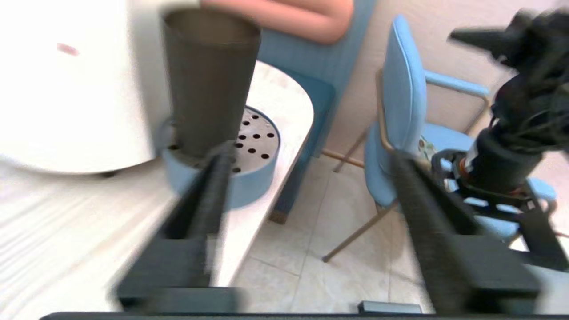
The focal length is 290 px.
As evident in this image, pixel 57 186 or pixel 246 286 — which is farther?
pixel 246 286

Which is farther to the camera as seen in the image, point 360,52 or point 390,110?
point 360,52

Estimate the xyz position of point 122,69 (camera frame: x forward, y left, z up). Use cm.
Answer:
(23.1, 13.1, 7.6)

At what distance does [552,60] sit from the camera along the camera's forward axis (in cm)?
31.2

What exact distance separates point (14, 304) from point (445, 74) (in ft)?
4.501

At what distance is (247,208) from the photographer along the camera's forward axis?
0.311m

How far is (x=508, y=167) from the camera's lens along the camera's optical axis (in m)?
0.388

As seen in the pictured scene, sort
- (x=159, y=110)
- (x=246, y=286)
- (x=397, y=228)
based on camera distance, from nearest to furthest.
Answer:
(x=159, y=110) < (x=246, y=286) < (x=397, y=228)

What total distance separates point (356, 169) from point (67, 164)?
149.5 cm

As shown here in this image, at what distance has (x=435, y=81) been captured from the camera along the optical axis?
115.8cm

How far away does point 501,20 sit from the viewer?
1025 millimetres

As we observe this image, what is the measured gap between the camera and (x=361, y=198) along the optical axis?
4.860 ft

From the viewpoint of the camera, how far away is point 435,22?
1.079 metres

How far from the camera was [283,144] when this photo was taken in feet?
1.345

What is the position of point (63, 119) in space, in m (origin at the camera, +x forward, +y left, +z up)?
(0.246, 0.189, 0.039)

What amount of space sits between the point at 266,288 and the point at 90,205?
89.6 centimetres

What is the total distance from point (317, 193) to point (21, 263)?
1265mm

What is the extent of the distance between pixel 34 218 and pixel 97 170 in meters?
0.070

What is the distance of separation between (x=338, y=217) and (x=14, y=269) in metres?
1.229

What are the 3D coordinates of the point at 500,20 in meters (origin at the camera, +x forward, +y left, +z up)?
(1.023, -0.756, 0.510)

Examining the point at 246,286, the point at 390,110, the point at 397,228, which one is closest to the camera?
the point at 390,110

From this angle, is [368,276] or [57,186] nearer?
[57,186]

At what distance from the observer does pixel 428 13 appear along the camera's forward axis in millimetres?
1069
